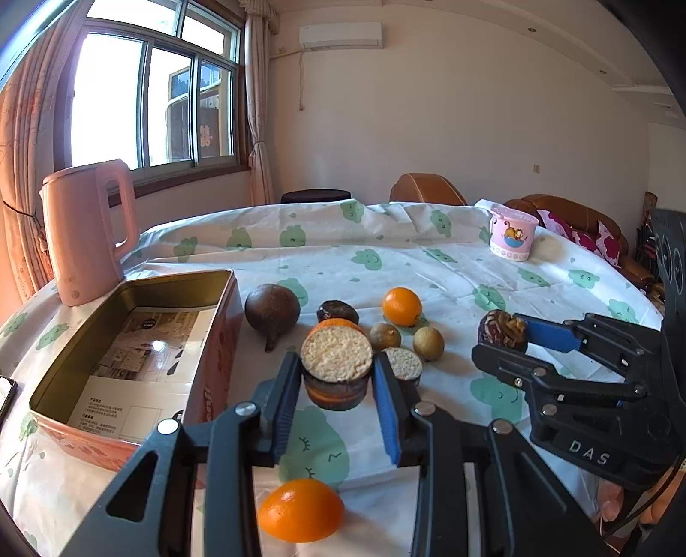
Query: How far off is point (222,131) from whoever took this picture? (Unit: feet)
Result: approx. 6.0 feet
Query: So how far away from us is point (546,204) in this picture? (Unit: feet)
Result: approx. 6.2 feet
Query: dist point (488,278) to point (214,323)? (Unit: feet)
Result: approx. 1.2 feet
